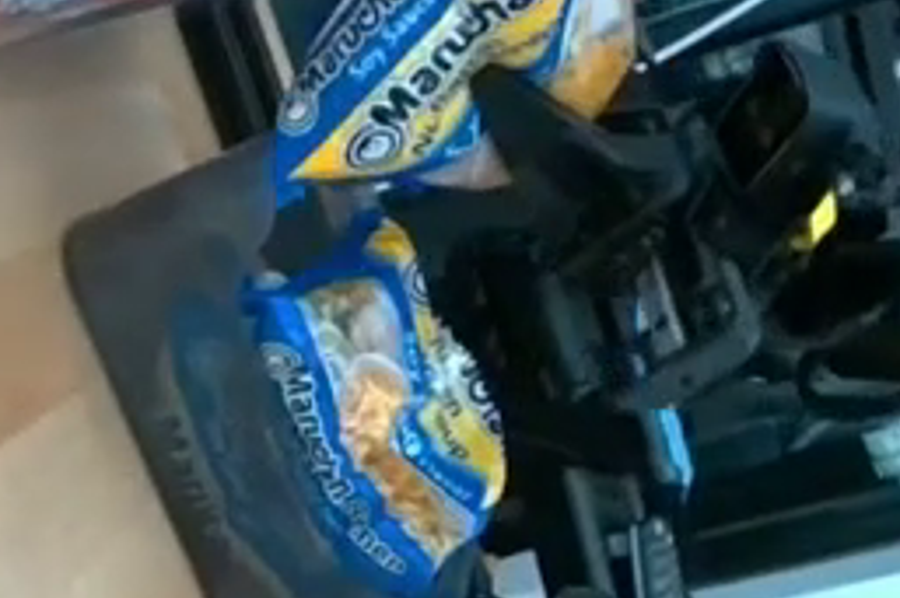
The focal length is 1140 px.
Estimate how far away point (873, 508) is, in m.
3.511
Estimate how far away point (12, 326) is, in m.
0.349
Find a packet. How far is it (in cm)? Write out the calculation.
Position in the image: (376, 375)
Edge pixels: (320, 262), (444, 559)
Size in the image = sqrt((444 - 320)^2 + (559 - 262)^2) = 322 px
True size: about 11.8 cm
Depth = focal length * true size / size in the image = 1140 * 11.8 / 322 = 41.8 cm
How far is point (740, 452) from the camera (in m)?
3.768
